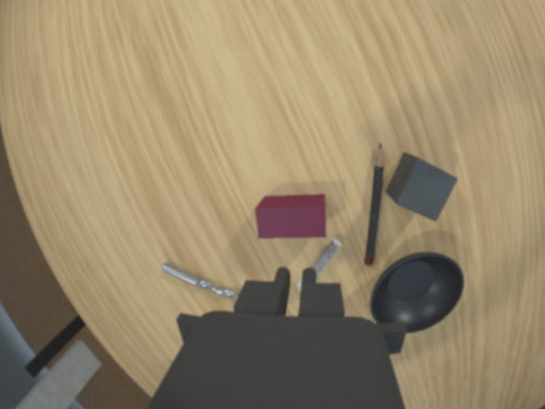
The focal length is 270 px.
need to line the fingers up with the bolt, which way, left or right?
right

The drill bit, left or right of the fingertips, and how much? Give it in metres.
left by 0.135

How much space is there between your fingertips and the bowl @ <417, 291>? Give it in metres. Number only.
0.220

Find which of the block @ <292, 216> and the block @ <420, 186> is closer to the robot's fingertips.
block @ <292, 216>

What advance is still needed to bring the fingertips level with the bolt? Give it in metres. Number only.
0.125

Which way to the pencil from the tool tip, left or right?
right

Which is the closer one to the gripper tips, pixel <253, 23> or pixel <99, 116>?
pixel <253, 23>

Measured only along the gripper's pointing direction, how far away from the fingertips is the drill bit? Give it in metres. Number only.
0.135

